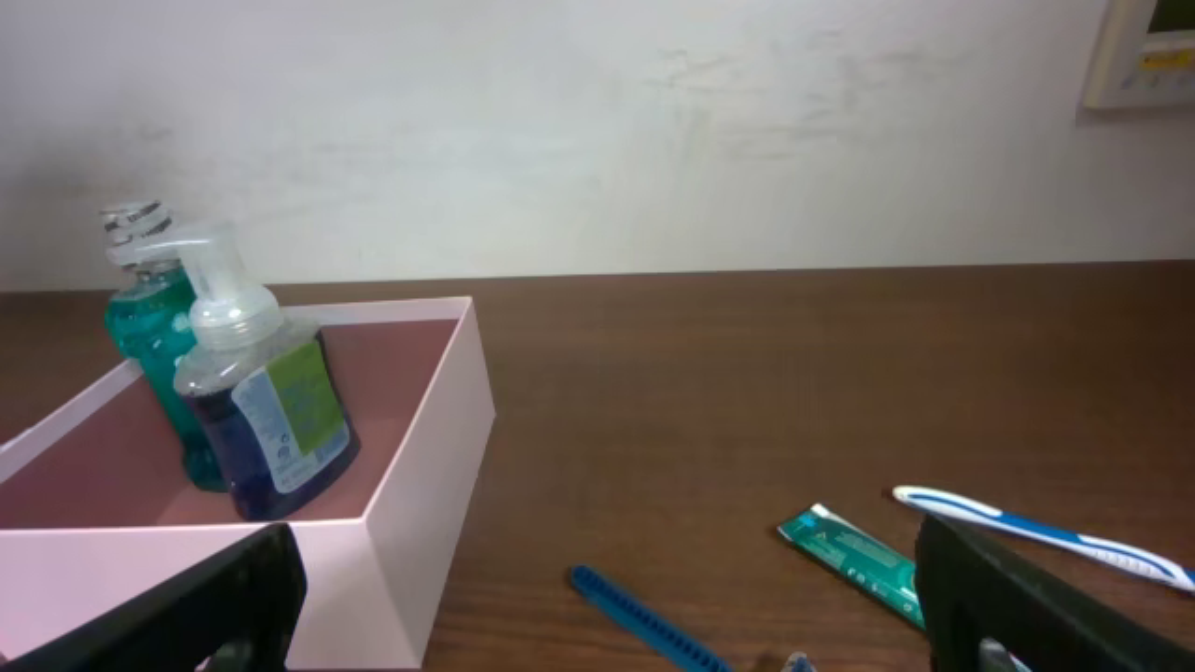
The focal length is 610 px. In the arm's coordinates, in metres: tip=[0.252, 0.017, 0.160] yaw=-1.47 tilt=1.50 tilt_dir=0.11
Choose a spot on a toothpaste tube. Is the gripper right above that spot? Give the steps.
Toothpaste tube: at (872, 568)
Spot straight below the gripper: below the picture
Gap right in the picture ~ 0.116 m
Gap up in the picture ~ 0.126 m
Picture right, in the arm's axes = (cos(yaw), sin(yaw)) = (cos(-1.47), sin(-1.47)) = (0.101, -0.995)
Picture up, in the arm's axes = (-sin(yaw), cos(yaw)) = (0.995, 0.101)
Move = gap right * picture right + gap up * picture up = 0.116 * (0.101, -0.995) + 0.126 * (0.995, 0.101) = (0.137, -0.103) m
Goal = tip + move = (0.252, 0.017) + (0.137, -0.103) = (0.389, -0.086) m
Distance to move = sqrt(0.137**2 + (-0.103)**2) = 0.171 m
Lined up (within 0.02 m)? 0.171 >= 0.02, so no
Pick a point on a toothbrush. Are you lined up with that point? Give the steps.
Toothbrush: at (1130, 559)
Spot straight below the gripper: below the picture
Gap right in the picture ~ 0.234 m
Gap up in the picture ~ 0.128 m
Picture right, in the arm's axes = (cos(yaw), sin(yaw)) = (cos(-1.47), sin(-1.47)) = (0.101, -0.995)
Picture up, in the arm's axes = (-sin(yaw), cos(yaw)) = (0.995, 0.101)
Move = gap right * picture right + gap up * picture up = 0.234 * (0.101, -0.995) + 0.128 * (0.995, 0.101) = (0.151, -0.220) m
Goal = tip + move = (0.252, 0.017) + (0.151, -0.220) = (0.403, -0.203) m
Distance to move = sqrt(0.151**2 + (-0.220)**2) = 0.267 m
Lined up (within 0.02 m)? 0.267 >= 0.02, so no
